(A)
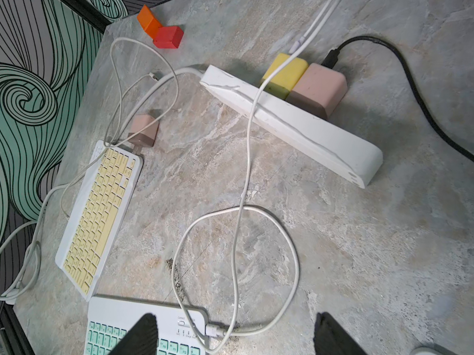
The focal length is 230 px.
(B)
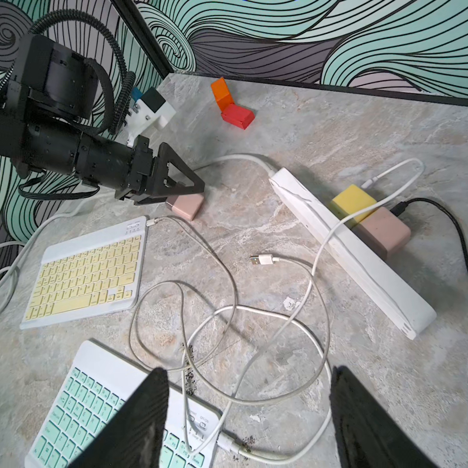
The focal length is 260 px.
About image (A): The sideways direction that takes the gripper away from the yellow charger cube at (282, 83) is left.
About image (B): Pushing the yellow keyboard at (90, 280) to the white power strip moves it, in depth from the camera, closer
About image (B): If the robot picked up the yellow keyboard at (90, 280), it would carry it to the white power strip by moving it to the right in the frame.
